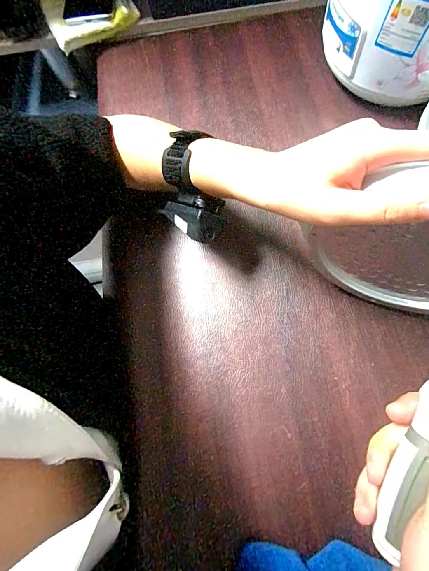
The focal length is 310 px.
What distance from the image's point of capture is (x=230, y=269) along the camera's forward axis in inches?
14.46

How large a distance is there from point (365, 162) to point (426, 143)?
0.033 metres

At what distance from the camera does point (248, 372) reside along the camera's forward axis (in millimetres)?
342

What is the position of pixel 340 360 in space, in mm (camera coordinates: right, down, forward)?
(139, 78, 326)

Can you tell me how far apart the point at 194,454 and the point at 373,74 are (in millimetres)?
468

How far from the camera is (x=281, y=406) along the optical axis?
0.327 metres

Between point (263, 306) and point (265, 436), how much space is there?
12.7 centimetres

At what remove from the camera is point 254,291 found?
0.359 m

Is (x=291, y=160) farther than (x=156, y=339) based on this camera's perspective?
No

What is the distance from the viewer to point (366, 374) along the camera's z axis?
31.9 cm

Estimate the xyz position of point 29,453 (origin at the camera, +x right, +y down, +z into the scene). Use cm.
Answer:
(-8.7, 8.1, 18.3)

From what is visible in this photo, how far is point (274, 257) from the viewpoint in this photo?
0.362 meters

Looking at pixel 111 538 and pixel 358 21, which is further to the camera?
pixel 358 21

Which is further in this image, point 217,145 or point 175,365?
point 175,365

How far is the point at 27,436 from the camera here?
178 millimetres

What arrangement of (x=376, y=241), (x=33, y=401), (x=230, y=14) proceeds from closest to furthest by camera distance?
(x=33, y=401)
(x=376, y=241)
(x=230, y=14)

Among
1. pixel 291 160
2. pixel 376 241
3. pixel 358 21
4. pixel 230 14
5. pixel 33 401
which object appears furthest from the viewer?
pixel 230 14

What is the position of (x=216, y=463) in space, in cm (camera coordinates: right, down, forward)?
(1.0, 16.7, 32.9)

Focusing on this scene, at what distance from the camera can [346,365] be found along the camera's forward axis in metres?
0.324

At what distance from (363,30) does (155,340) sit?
16.43 inches

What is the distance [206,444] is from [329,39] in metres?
0.501

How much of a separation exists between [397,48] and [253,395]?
410mm

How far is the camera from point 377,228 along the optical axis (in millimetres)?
215
